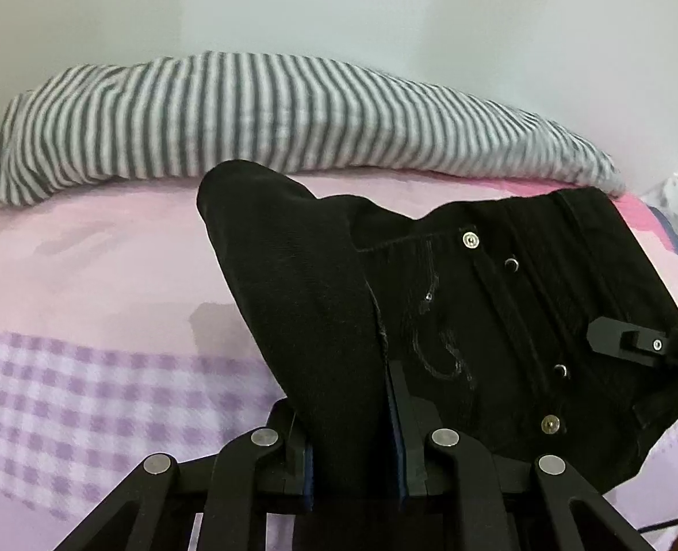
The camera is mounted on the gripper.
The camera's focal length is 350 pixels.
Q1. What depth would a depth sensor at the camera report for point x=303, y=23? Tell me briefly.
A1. Close to 37.7 centimeters.

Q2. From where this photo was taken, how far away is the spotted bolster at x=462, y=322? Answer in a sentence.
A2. I can't tell, because I don't see any spotted bolster.

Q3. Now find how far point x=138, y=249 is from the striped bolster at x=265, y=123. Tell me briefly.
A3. About 15.5 centimeters.

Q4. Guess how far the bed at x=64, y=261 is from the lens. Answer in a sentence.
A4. Its depth is about 24.1 centimeters.

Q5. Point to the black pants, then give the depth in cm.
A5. x=466, y=325, 15.7 centimeters

